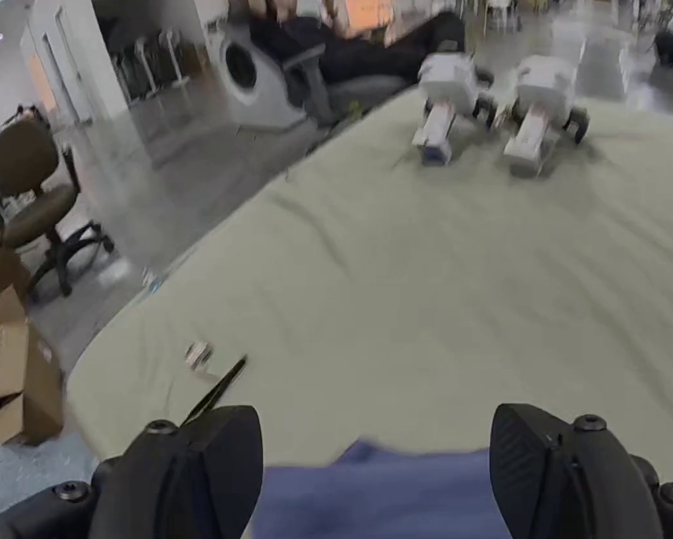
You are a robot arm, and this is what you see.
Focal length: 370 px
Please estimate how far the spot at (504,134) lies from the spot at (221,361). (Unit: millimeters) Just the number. 659
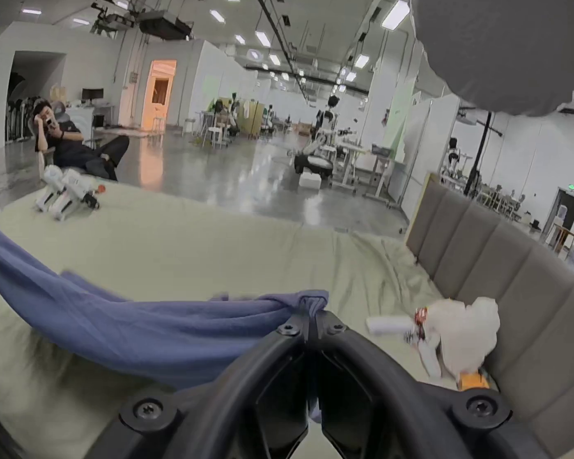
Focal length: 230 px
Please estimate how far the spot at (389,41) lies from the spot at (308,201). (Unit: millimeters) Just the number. 5051
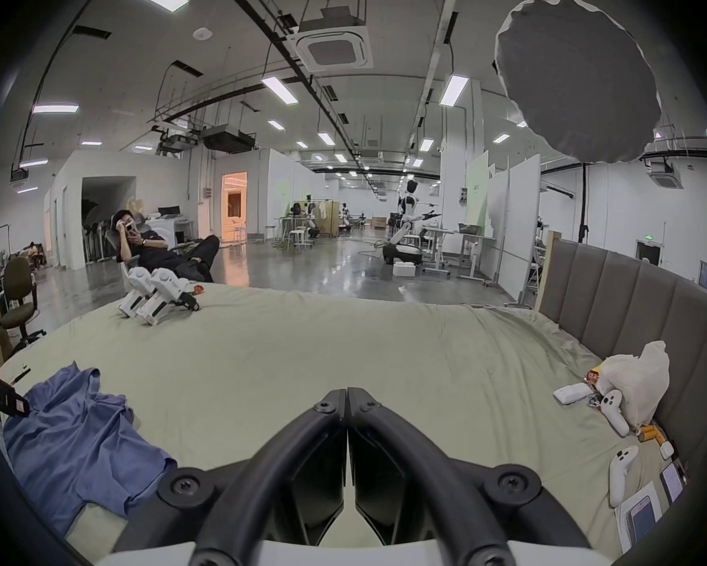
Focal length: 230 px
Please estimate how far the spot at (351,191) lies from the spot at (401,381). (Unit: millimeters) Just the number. 7330
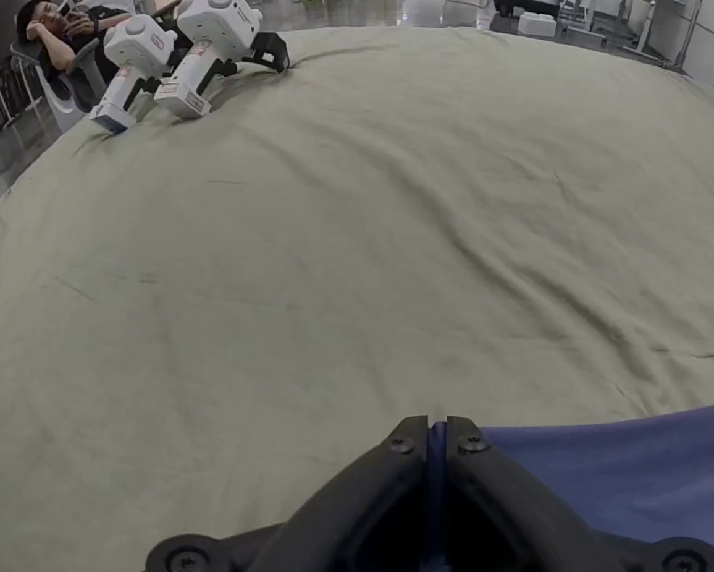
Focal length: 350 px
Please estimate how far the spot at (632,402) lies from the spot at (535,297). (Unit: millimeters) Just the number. 92
